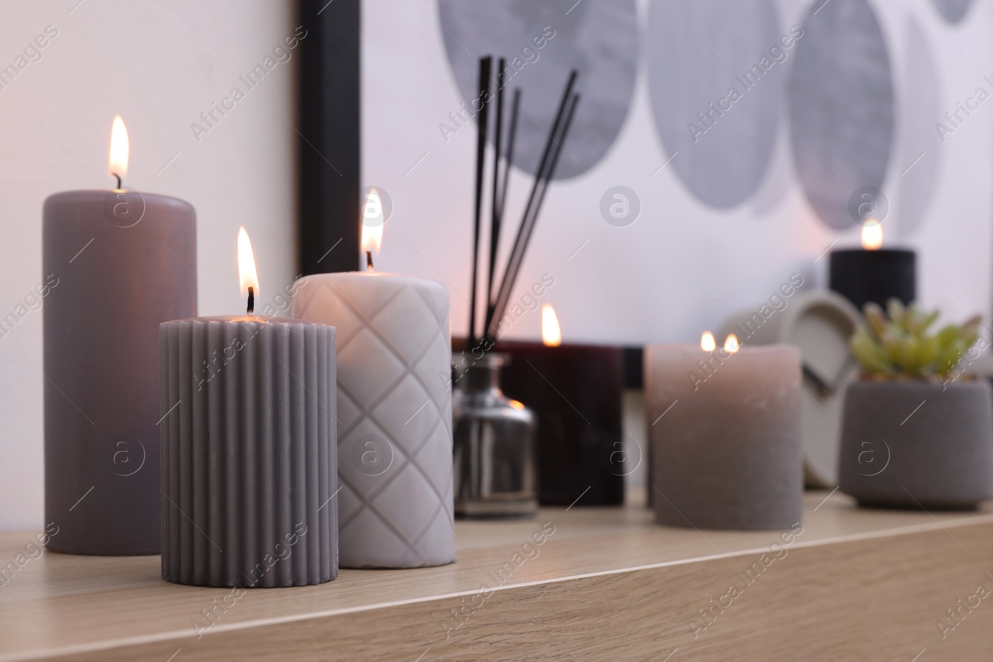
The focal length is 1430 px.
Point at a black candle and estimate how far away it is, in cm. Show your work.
Location: (573, 418)
Edges: (551, 347), (597, 503)
Apparent size = √((597 - 551)² + (503 - 347)²) = 163 px
Physical size ≈ 10.2 cm
Distance = focal length · physical size / apparent size = 1430 · 10.2 / 163 = 89.5 cm
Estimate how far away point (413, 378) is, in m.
0.611
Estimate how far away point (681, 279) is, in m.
1.067
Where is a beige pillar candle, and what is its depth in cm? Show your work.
Location: (726, 435)
Edges: (708, 334), (740, 528)
Apparent size = √((740 - 708)² + (528 - 334)²) = 197 px
Physical size ≈ 10.6 cm
Distance = focal length · physical size / apparent size = 1430 · 10.6 / 197 = 76.9 cm
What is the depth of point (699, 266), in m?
1.081
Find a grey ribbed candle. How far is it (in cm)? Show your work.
Location: (248, 451)
Edges: (244, 316), (252, 585)
Apparent size = √((252 - 244)² + (585 - 316)²) = 269 px
Physical size ≈ 10.5 cm
Distance = focal length · physical size / apparent size = 1430 · 10.5 / 269 = 55.8 cm
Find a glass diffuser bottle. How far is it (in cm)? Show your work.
Location: (491, 448)
Edges: (481, 358), (501, 515)
Apparent size = √((501 - 481)² + (515 - 358)²) = 158 px
Physical size ≈ 9.0 cm
Distance = focal length · physical size / apparent size = 1430 · 9.0 / 158 = 81.5 cm
